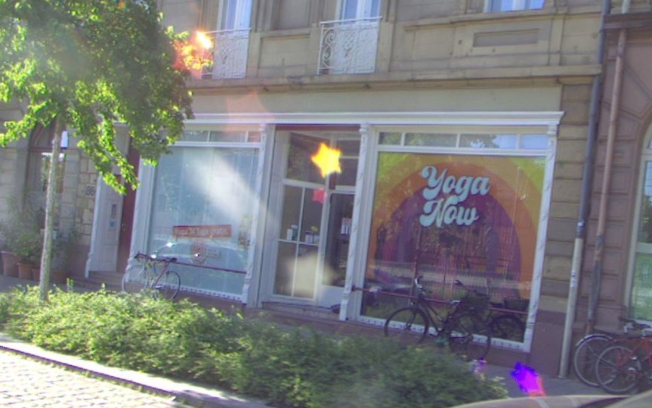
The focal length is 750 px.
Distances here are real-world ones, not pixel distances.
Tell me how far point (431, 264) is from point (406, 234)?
694 millimetres

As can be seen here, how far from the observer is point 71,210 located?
1782cm

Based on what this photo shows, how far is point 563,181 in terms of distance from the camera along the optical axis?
35.5ft

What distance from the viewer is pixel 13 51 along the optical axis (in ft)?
33.4

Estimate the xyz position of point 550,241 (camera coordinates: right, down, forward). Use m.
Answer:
(3.35, 0.52, 10.84)

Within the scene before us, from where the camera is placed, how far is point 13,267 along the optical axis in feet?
57.9

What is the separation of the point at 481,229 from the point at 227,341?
17.7 feet

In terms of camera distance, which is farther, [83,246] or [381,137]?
[83,246]

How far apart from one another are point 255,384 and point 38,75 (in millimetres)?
4809

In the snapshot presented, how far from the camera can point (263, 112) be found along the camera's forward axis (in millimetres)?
14652

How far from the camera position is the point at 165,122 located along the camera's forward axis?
9.52 meters

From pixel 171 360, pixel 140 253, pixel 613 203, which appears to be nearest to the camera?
pixel 171 360

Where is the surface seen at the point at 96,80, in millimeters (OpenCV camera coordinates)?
(-2859, -1471, 9913)

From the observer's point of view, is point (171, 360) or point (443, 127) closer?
point (171, 360)

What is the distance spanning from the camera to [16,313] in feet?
32.4

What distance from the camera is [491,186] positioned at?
11844mm

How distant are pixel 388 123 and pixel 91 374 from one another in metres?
6.84

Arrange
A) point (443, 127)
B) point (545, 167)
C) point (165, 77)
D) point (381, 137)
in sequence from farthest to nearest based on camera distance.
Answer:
point (381, 137) → point (443, 127) → point (545, 167) → point (165, 77)

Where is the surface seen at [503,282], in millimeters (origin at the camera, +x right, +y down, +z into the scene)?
(2803, 1183, 11508)

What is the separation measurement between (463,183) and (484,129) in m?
0.88

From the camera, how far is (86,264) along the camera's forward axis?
56.7ft

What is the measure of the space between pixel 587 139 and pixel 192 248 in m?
8.52

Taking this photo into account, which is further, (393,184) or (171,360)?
(393,184)
